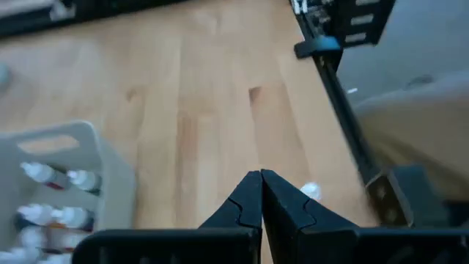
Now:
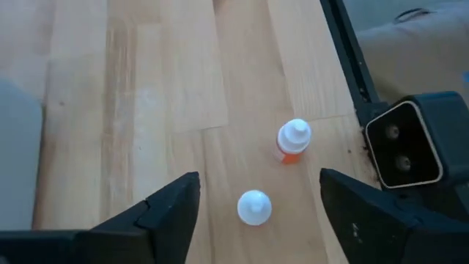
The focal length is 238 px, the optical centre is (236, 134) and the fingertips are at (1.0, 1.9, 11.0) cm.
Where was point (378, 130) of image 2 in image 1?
[373, 190]
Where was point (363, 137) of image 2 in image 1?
[367, 194]
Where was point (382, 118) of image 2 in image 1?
[373, 183]
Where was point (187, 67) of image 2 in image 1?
[232, 145]
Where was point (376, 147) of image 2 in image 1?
[374, 202]
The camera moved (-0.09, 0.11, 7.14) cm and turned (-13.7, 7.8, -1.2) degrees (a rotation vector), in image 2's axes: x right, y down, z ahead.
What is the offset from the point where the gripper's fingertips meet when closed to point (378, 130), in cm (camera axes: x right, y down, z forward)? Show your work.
In image 1: (373, 190)
Lens distortion: small
With the camera's turn undone = (373, 190) rotated by (13.7, -7.8, 1.2) degrees = (329, 133)
Parallax in x = 329 − 378 = -49 px
Pixels from centre = 329 − 236 = 93 px
Depth = (focal length × move right − pixels from centre × move ahead) / parallax = (238 × (-0.09) − 93 × 7.14) / (-49) = (-21.42 − 664.02) / (-49) = -685.44 / (-49) = 14.0 cm
Right of the camera = (x − centre x) × depth / focal length = (378 − 236) × 14.0 / 238 = 8.4 cm
Down from the camera = (y − centre y) × depth / focal length = (130 − 134) × 14.0 / 238 = -0.2 cm
Offset = (right, down, depth) − fingertips = (8.4, -0.2, 14.0) − (1.0, 1.9, 11.0) = (7.4, -2.1, 3.0) cm
Would the fingertips close on that exact spot? no
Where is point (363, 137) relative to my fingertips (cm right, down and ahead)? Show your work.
In image 1: (367, 194)
Lens distortion: small
With the camera's turn undone = (367, 194) rotated by (13.7, -7.8, 1.2) degrees = (324, 136)
Parallax in x = 324 − 363 = -39 px
Pixels from centre = 324 − 236 = 88 px
Depth = (focal length × move right − pixels from centre × move ahead) / parallax = (238 × (-0.09) − 88 × 7.14) / (-39) = (-21.42 − 628.32) / (-39) = -649.74 / (-39) = 16.7 cm
Right of the camera = (x − centre x) × depth / focal length = (363 − 236) × 16.7 / 238 = 8.9 cm
Down from the camera = (y − centre y) × depth / focal length = (137 − 134) × 16.7 / 238 = 0.2 cm
Offset = (right, down, depth) − fingertips = (8.9, 0.2, 16.7) − (1.0, 1.9, 11.0) = (7.9, -1.7, 5.7) cm
Would the fingertips close on that exact spot? no
